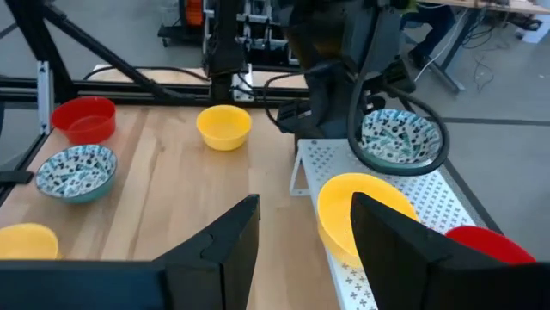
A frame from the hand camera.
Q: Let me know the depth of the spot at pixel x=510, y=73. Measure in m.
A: It's 3.105 meters away.
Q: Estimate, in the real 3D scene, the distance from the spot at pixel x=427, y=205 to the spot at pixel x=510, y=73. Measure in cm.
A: Around 377.0 centimeters, point to point.
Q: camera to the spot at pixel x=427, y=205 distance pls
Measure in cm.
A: Roughly 39.9 centimeters.
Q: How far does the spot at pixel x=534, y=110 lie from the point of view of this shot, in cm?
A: Close to 257.2 centimeters.
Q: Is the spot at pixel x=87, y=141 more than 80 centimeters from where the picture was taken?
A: No
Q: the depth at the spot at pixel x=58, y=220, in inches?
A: 18.2 inches or so.
